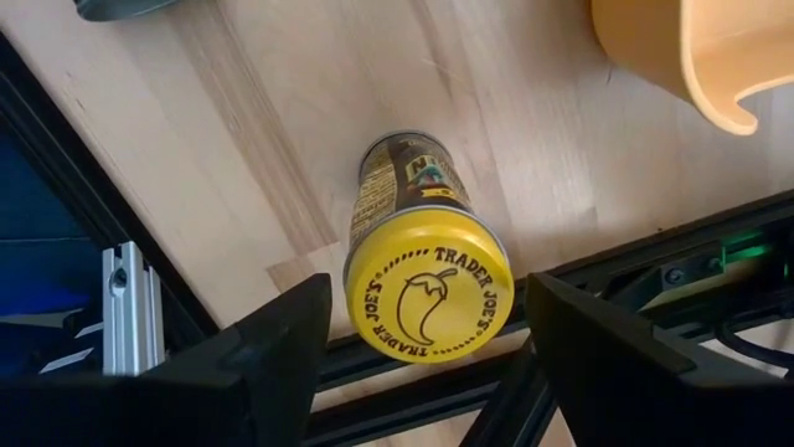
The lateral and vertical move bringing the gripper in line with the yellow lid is 0.2 centimetres left and 0.4 centimetres up.
